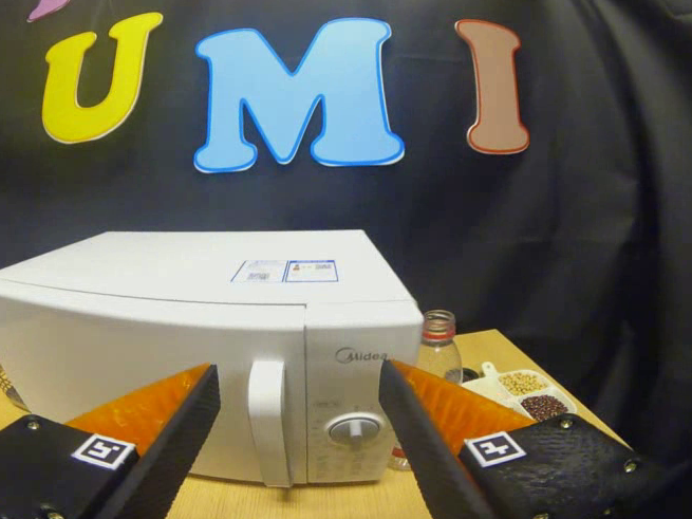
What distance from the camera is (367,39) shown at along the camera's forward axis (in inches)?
18.83

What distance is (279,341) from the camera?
0.20 m

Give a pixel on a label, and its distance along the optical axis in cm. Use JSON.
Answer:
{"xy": [277, 269], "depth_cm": 28.9}

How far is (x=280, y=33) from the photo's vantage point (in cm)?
47.1

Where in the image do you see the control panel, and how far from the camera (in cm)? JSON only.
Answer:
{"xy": [357, 396], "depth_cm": 22.0}

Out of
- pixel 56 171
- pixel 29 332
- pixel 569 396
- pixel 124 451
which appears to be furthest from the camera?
pixel 56 171

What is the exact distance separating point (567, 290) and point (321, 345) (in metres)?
0.63

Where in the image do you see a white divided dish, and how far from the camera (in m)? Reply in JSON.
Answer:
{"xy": [524, 392], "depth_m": 0.420}

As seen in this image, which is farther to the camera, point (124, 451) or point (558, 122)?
point (558, 122)

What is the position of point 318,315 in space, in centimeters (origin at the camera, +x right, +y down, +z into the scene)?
(-1.6, 3.9, 20.4)

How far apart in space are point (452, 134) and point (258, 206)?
36.3cm

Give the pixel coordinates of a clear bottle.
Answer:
(440, 345)

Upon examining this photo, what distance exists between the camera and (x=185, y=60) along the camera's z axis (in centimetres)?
47.8

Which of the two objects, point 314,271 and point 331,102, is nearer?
point 314,271

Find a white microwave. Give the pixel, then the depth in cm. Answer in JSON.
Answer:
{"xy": [192, 334], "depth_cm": 19.2}

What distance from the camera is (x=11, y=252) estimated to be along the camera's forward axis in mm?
516

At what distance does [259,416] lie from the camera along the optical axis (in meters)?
0.19

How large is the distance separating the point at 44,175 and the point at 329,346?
0.72 metres

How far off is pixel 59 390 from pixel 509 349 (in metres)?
0.65

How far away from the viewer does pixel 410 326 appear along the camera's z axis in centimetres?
20.8

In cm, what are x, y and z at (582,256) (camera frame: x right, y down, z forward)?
(48.2, 0.5, 58.2)

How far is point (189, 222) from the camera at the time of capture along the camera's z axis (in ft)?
1.84
